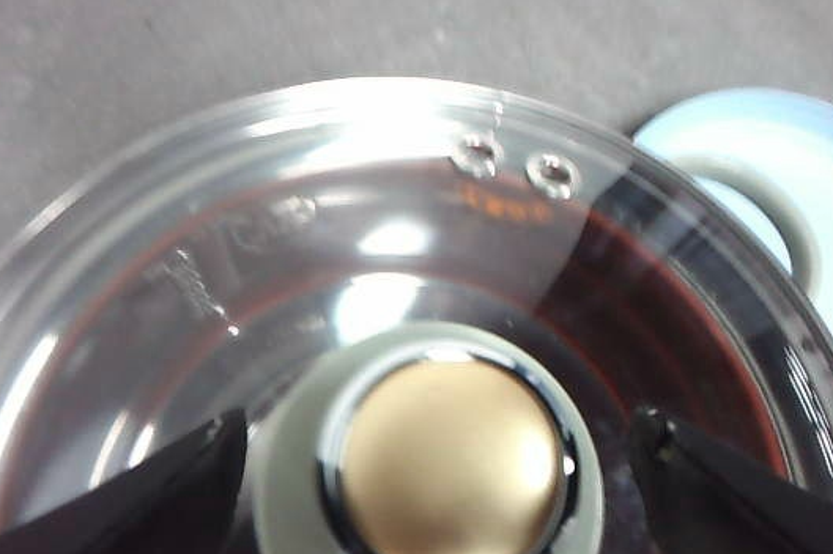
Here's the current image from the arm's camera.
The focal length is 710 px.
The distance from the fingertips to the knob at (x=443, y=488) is 22 mm.
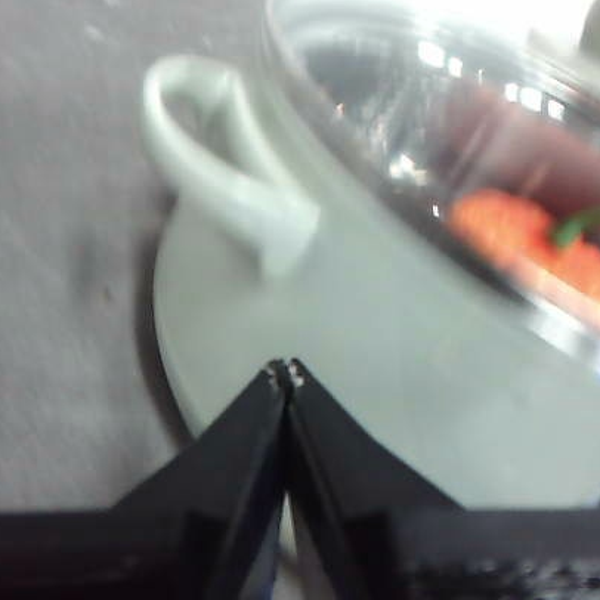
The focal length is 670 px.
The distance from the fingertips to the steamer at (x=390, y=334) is 53 mm.
